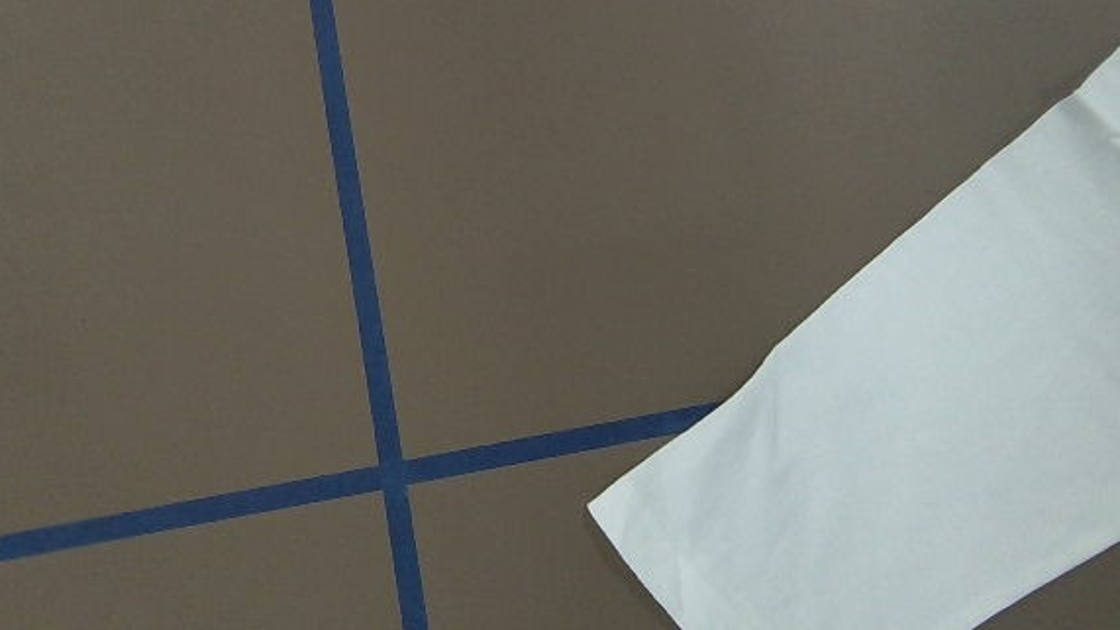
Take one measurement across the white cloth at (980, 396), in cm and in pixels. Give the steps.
Physical size ≈ 15.4 cm
Opposite edges: (867, 265), (1107, 545)
Size in pixels = √((1107 - 867)² + (545 - 265)²) = 369 px
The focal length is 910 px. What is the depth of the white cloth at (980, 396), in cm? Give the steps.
Distance from the camera = focal length × physical size / size in pixels = 910 × 15.4 / 369 = 38.0 cm
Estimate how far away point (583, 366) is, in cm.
39.0
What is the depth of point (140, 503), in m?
0.368
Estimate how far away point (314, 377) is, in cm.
38.2
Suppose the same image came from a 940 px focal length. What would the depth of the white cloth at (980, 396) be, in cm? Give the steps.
Distance from the camera = focal length × physical size / size in pixels = 940 × 15.4 / 369 = 39.2 cm
